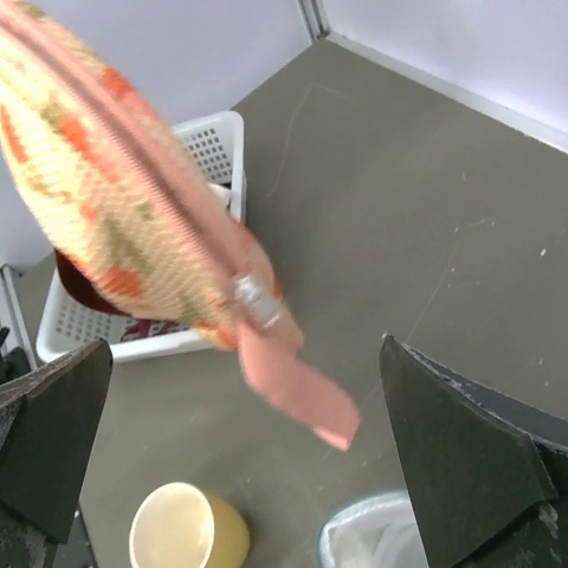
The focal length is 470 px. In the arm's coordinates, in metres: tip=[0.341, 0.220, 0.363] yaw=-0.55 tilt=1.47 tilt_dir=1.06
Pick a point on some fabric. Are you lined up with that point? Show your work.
Fabric: pixel (105, 176)
Where the gripper would land if lowered vertically: (281, 392)
Offset right in the picture ≈ -0.026 m
Offset up in the picture ≈ 0.039 m
Picture right, in the arm's axes = (cos(yaw), sin(yaw)) = (cos(-0.55), sin(-0.55)) = (0.853, -0.523)
Picture up, in the arm's axes = (-sin(yaw), cos(yaw)) = (0.523, 0.853)
Move = offset right × picture right + offset up × picture up = -0.026 × (0.853, -0.523) + 0.039 × (0.523, 0.853) = (-0.002, 0.047) m
Target = tip + move = (0.341, 0.220) + (-0.002, 0.047) = (0.339, 0.267) m
Distance to move = √((-0.002)² + 0.047²) = 0.047 m
Lined up (within 0.02 m)? 0.047 ≥ 0.02, so no
